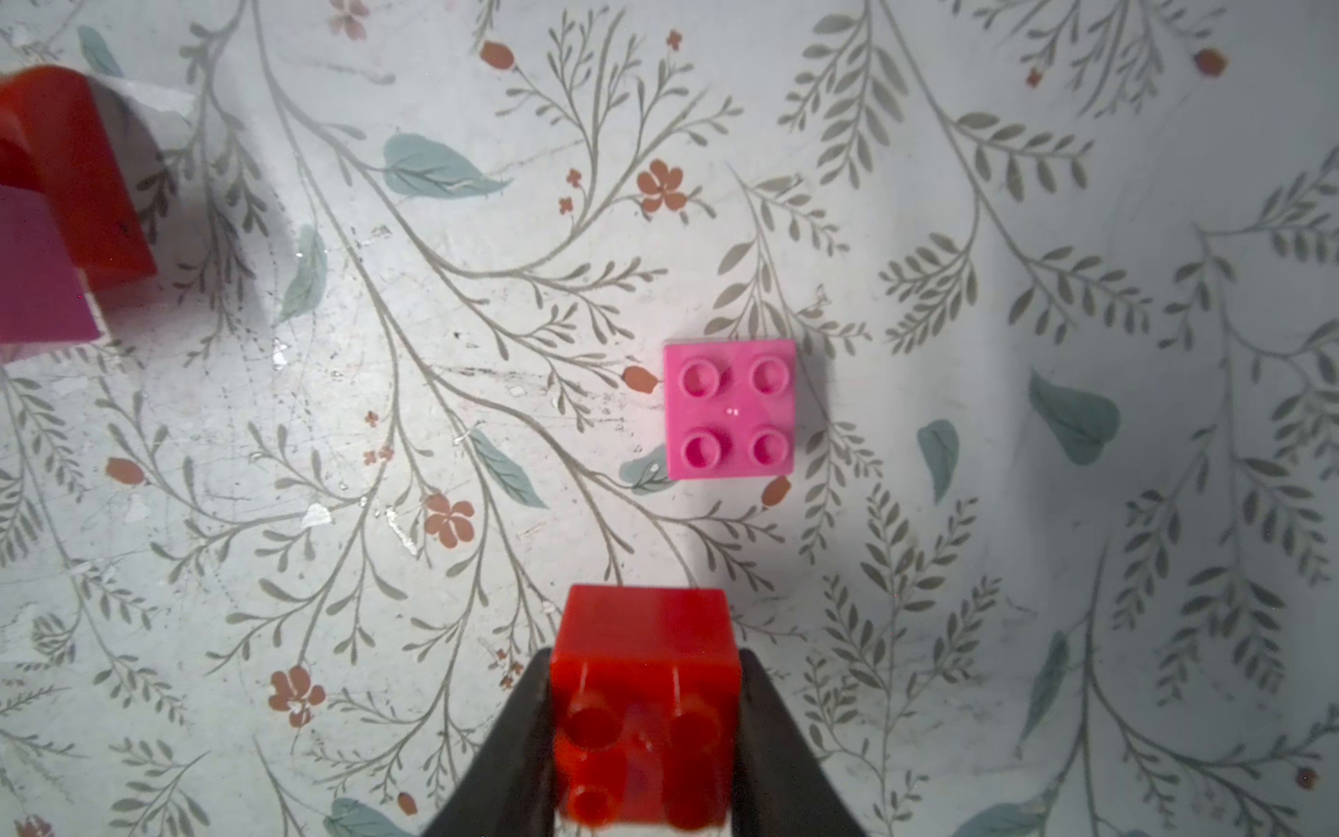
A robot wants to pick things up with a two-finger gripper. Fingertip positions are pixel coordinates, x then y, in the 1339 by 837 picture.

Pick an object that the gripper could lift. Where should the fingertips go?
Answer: [[623, 405], [819, 398]]

